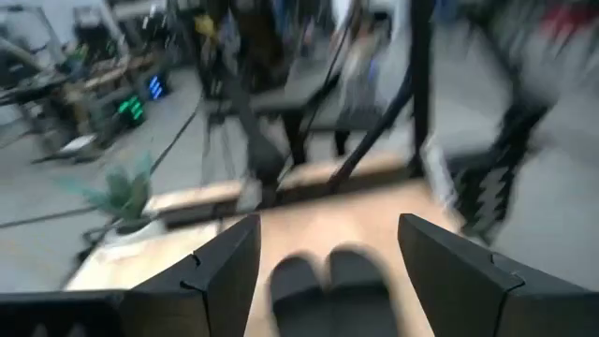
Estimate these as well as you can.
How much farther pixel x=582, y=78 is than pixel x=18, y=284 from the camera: 1.09 m.
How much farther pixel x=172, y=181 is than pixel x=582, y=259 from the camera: 1.25 m.
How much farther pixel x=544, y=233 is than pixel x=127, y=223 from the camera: 0.94 m.
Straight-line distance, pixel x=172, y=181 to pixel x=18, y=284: 1.18 m.
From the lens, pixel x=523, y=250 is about 1.49 m away.
